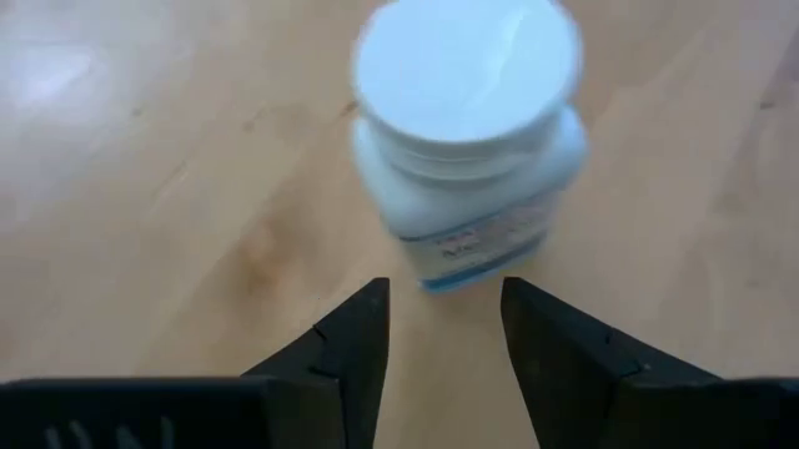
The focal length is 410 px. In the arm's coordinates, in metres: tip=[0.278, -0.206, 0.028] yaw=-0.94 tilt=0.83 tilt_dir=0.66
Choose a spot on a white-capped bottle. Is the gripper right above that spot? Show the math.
White-capped bottle: at (468, 137)
Going straight down, the gripper lands at: (436, 322)
Offset right in the picture ≈ 0.003 m
Offset up in the picture ≈ 0.011 m
Picture right, in the arm's axes = (cos(yaw), sin(yaw)) = (cos(-0.94), sin(-0.94)) = (0.590, -0.808)
Picture up, in the arm's axes = (-sin(yaw), cos(yaw)) = (0.808, 0.590)
Move = offset right · picture right + offset up · picture up = 0.003 · (0.590, -0.808) + 0.011 · (0.808, 0.590) = (0.011, 0.004) m
Goal = tip + move = (0.278, -0.206) + (0.011, 0.004) = (0.289, -0.202) m
Distance to move = √(0.011² + 0.004²) = 0.012 m
Lined up (within 0.02 m)? 0.012 < 0.02, so yes
